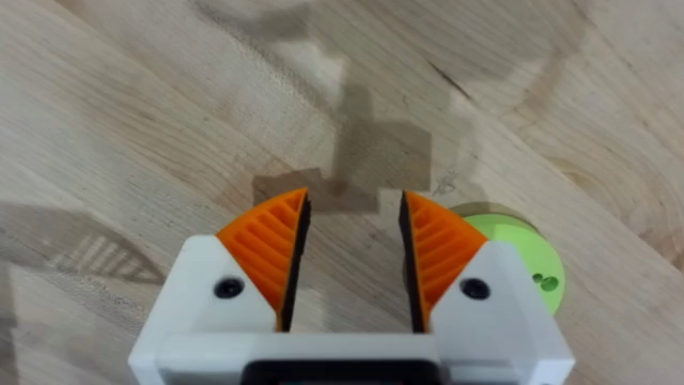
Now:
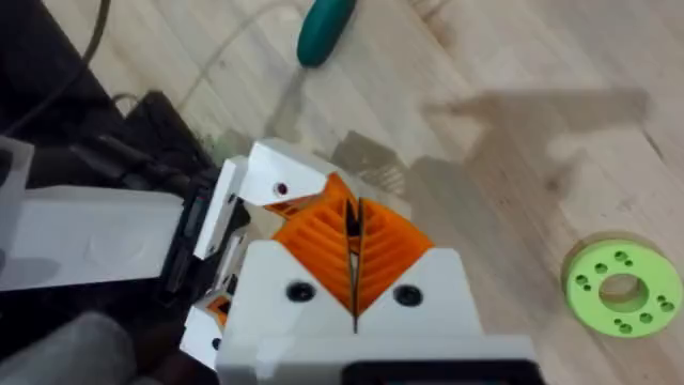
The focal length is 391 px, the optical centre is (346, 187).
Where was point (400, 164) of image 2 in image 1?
[106, 228]
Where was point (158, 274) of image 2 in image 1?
out of view
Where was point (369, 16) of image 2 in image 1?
out of view
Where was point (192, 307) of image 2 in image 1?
out of view
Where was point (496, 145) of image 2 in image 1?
[234, 155]
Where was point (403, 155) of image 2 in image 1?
[102, 213]
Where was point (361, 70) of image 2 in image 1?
out of view
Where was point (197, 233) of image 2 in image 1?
out of view
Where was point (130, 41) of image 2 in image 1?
out of view
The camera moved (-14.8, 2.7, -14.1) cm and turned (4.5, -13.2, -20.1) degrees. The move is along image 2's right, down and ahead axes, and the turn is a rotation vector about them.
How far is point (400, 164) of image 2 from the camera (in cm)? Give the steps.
Match in image 1: (106, 228)
Lens distortion: small
Corrected for the turn = (106, 228) rotated by (-4.5, 13.2, 20.1) degrees = (210, 191)
Disparity in x = 210 - 400 = -190 px
Pixels from centre = 210 - 346 = -136 px
Depth = (focal length · move right - pixels from centre · move ahead) / disparity = (391 · (-14.8) - (-136) · (-14.1)) / (-190) = (-5786.8 - 1917.6) / (-190) = -7704.4 / (-190) = 40.5 cm
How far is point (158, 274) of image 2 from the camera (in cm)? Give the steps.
Match in image 1: out of view, so can't triangulate
Depth ≈ 26.2 cm
